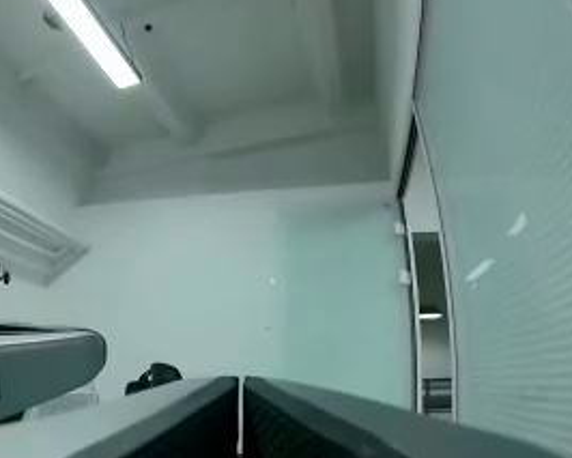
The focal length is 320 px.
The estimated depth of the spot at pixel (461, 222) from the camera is 97.6 cm.
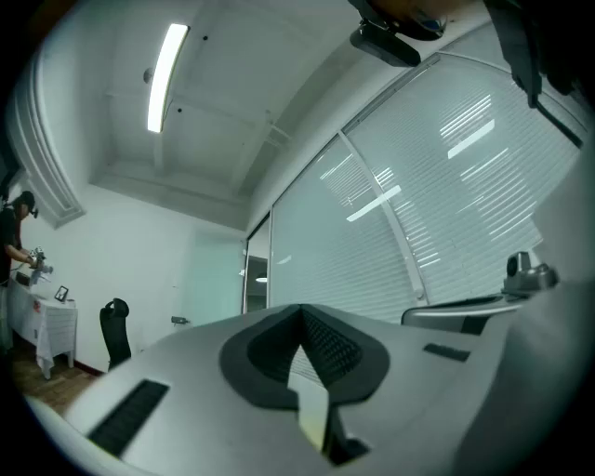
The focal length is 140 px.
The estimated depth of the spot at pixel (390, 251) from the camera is 50.4 cm.
